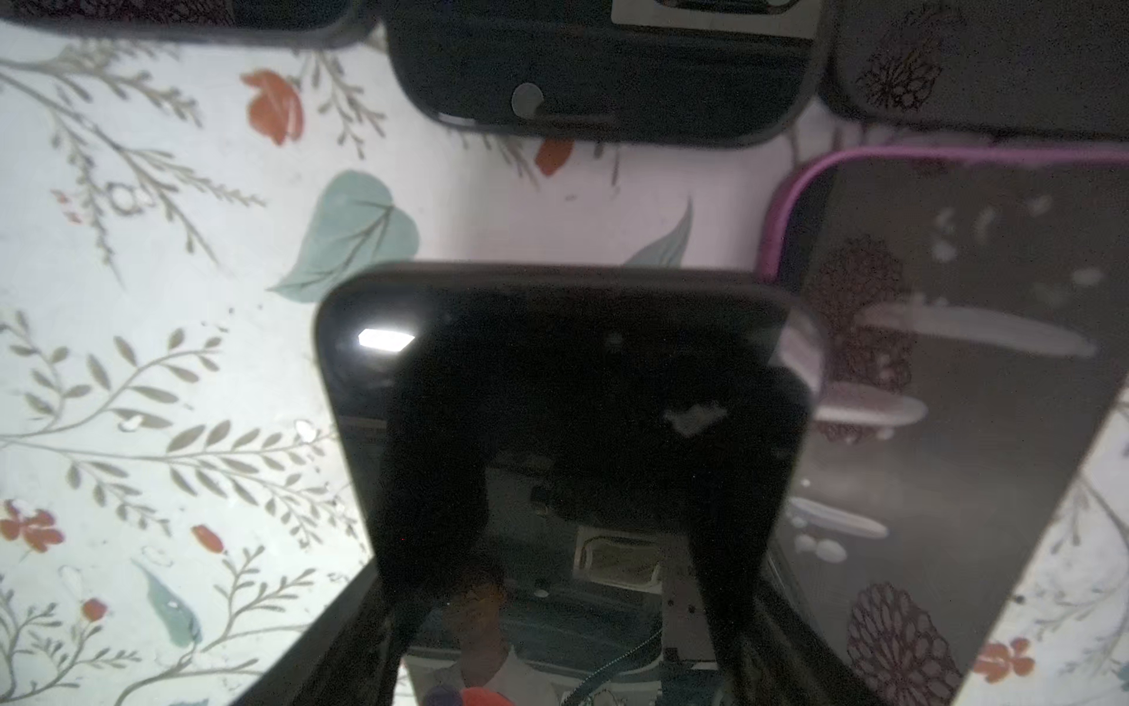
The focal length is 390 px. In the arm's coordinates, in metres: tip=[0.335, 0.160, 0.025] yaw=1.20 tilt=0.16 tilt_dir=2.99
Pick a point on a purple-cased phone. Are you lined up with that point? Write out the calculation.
Purple-cased phone: pixel (953, 378)
Where the gripper would land: (558, 533)
Gap right in the picture: about 0.078 m
Gap up in the picture: about 0.048 m
Picture right, in the arm's axes = (cos(yaw), sin(yaw)) = (cos(1.20), sin(1.20)) = (0.362, 0.932)
Picture up, in the arm's axes = (-sin(yaw), cos(yaw)) = (-0.932, 0.362)
Move = gap right * picture right + gap up * picture up = 0.078 * (0.362, 0.932) + 0.048 * (-0.932, 0.362) = (-0.017, 0.090) m
Target = tip + move = (0.335, 0.160) + (-0.017, 0.090) = (0.318, 0.250) m
Distance to move = sqrt((-0.017)^2 + 0.090^2) = 0.092 m
Lined up (within 0.02 m)? 0.092 >= 0.02, so no
